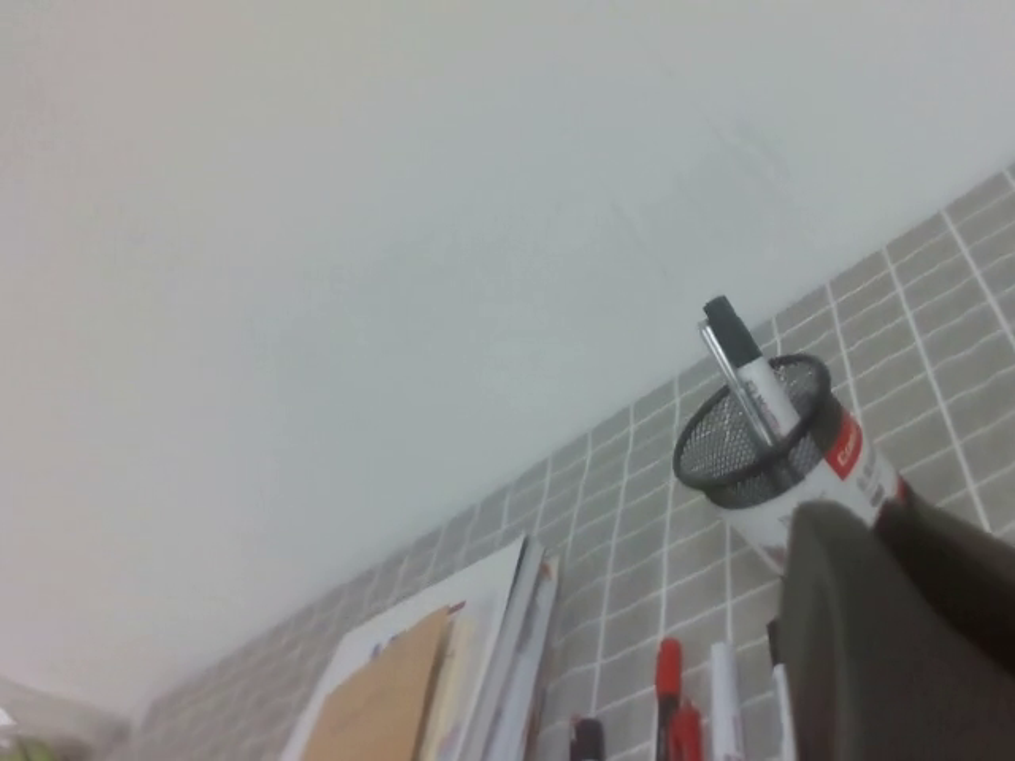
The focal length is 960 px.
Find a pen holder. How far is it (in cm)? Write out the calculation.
Position in the image: (822, 460)
Endpoints: (719, 506), (852, 418)
Size in the image = √((852 − 719)² + (506 − 418)²) = 159 px
Real size ≈ 7.5 cm
Distance from the camera = focal length × real size ÷ size in the image = 960 × 7.5 ÷ 159 = 45.3 cm
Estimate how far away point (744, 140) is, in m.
0.72
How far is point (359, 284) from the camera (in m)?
0.85
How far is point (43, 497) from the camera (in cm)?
104.2
